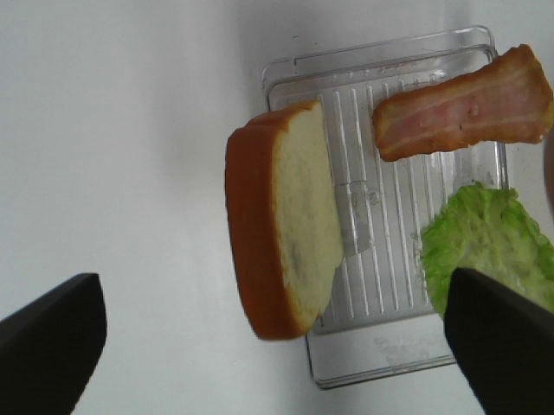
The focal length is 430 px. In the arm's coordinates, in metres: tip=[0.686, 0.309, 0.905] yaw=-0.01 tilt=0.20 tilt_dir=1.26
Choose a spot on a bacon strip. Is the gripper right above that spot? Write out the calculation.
Bacon strip: at (499, 103)
Going straight down, the gripper lands at: (266, 251)
Offset right in the image ≈ 0.133 m
Offset up in the image ≈ 0.061 m
Image right, in the arm's axes = (cos(yaw), sin(yaw)) = (cos(-0.01), sin(-0.01)) = (1.000, -0.010)
Image up, in the arm's axes = (-sin(yaw), cos(yaw)) = (0.010, 1.000)
Move = offset right × image right + offset up × image up = 0.133 × (1.000, -0.010) + 0.061 × (0.010, 1.000) = (0.134, 0.060) m
New position = tip + move = (0.686, 0.309) + (0.134, 0.060) = (0.820, 0.369) m
Distance to move = √(0.134² + 0.060²) = 0.147 m
Lined up (within 0.02 m)? 0.147 ≥ 0.02, so no
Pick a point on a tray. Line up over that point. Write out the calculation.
Tray: at (379, 328)
Going straight down, the gripper lands at: (266, 251)
Offset right in the image ≈ 0.093 m
Offset up in the image ≈ -0.101 m
Image right, in the arm's axes = (cos(yaw), sin(yaw)) = (cos(-0.01), sin(-0.01)) = (1.000, -0.010)
Image up, in the arm's axes = (-sin(yaw), cos(yaw)) = (0.010, 1.000)
Move = offset right × image right + offset up × image up = 0.093 × (1.000, -0.010) + (-0.101) × (0.010, 1.000) = (0.092, -0.102) m
New position = tip + move = (0.686, 0.309) + (0.092, -0.102) = (0.778, 0.207) m
Distance to move = √(0.092² + (-0.102)²) = 0.137 m
Lined up before the move (within 0.02 m)? 0.137 ≥ 0.02, so no
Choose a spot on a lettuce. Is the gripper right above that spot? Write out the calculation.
Lettuce: at (483, 231)
Going straight down, the gripper lands at: (266, 251)
Offset right in the image ≈ 0.144 m
Offset up in the image ≈ -0.018 m (measured in the arm's xy plane; from this camera angle, the point appears above the landing spot)
Image right, in the arm's axes = (cos(yaw), sin(yaw)) = (cos(-0.01), sin(-0.01)) = (1.000, -0.010)
Image up, in the arm's axes = (-sin(yaw), cos(yaw)) = (0.010, 1.000)
Move = offset right × image right + offset up × image up = 0.144 × (1.000, -0.010) + (-0.018) × (0.010, 1.000) = (0.144, -0.019) m
New position = tip + move = (0.686, 0.309) + (0.144, -0.019) = (0.830, 0.290) m
Distance to move = √(0.144² + (-0.019)²) = 0.145 m
Lined up (within 0.02 m)? 0.145 ≥ 0.02, so no
